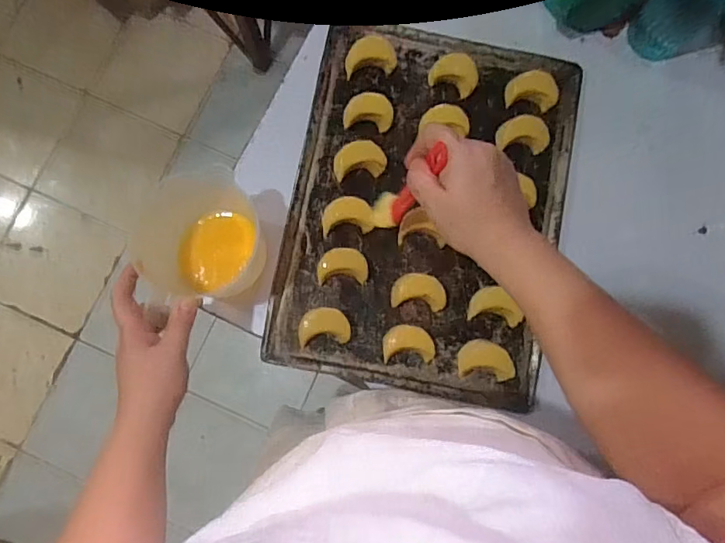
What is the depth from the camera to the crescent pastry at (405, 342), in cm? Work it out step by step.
Opposite edges: (382, 344), (434, 344)
True size parallel to the image plane ≈ 6.2 cm
Size in the image = 434 - 382 = 52 px
Focal length ≈ 510 px
Depth = focal length · true size / size in the image = 510 · 6.2 / 52 = 60.8 cm
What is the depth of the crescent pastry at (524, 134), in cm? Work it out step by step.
Opposite edges: (495, 134), (549, 134)
True size parallel to the image plane ≈ 6.8 cm
Size in the image = 549 - 495 = 54 px
Depth = focal length · true size / size in the image = 510 · 6.8 / 54 = 64.2 cm
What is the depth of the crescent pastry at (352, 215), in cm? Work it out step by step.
Opposite edges: (321, 217), (372, 217)
True size parallel to the image plane ≈ 6.2 cm
Size in the image = 372 - 321 = 51 px
Depth = focal length · true size / size in the image = 510 · 6.2 / 51 = 62.0 cm
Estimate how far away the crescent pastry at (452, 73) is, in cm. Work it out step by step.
Opposite edges: (427, 77), (478, 77)
True size parallel to the image plane ≈ 6.5 cm
Size in the image = 478 - 427 = 51 px
Depth = focal length · true size / size in the image = 510 · 6.5 / 51 = 65.0 cm
